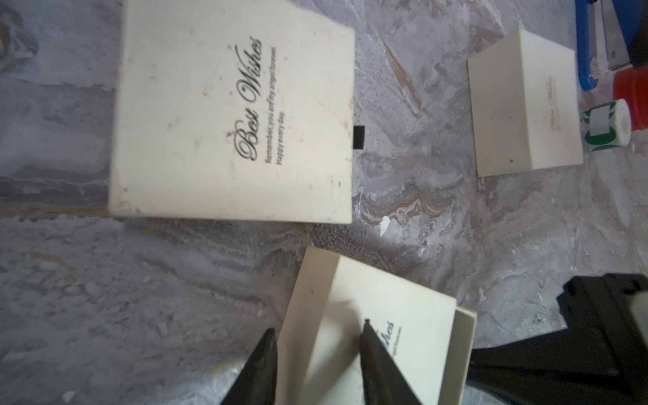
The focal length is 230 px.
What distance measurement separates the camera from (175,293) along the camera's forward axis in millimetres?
97

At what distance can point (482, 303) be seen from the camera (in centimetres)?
18.8

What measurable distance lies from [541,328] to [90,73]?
1.246 feet

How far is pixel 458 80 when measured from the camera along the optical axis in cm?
18.0

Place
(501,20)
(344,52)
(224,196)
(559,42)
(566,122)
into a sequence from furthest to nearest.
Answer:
(559,42)
(501,20)
(566,122)
(344,52)
(224,196)

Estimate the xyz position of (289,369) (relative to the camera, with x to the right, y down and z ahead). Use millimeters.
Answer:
(-12, 63, 94)

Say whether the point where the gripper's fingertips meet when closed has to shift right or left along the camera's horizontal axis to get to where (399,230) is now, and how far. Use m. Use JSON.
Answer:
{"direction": "right", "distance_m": 0.054}

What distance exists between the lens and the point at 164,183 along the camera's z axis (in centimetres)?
6.7

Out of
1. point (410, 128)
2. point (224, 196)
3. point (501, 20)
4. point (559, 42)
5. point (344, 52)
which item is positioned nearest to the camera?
point (224, 196)

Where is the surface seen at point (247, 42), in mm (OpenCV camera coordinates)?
(-25, -54, 79)

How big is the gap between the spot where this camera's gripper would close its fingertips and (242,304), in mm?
39

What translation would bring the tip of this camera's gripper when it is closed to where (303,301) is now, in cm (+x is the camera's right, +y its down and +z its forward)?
(-0.7, -1.0, 1.0)

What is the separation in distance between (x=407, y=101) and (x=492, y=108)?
2.90 inches

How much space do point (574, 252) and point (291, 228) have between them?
0.35m

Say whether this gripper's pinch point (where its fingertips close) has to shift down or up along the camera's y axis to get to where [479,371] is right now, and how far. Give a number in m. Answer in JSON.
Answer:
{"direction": "down", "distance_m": 0.043}

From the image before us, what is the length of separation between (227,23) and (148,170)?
53 millimetres

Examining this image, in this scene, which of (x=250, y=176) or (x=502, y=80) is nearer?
(x=250, y=176)

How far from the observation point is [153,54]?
0.221 feet

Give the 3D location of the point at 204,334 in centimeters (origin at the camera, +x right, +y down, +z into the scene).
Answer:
(-5.1, 5.3, 10.1)

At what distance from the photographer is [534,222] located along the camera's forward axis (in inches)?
8.90

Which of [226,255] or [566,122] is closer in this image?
[226,255]

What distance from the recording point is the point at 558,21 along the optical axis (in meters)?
0.26

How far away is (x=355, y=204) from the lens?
137mm

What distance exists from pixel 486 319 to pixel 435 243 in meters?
0.09

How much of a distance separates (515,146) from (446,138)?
4.6 cm

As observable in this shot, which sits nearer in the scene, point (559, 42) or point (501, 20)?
point (501, 20)

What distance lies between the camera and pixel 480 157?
0.603 ft
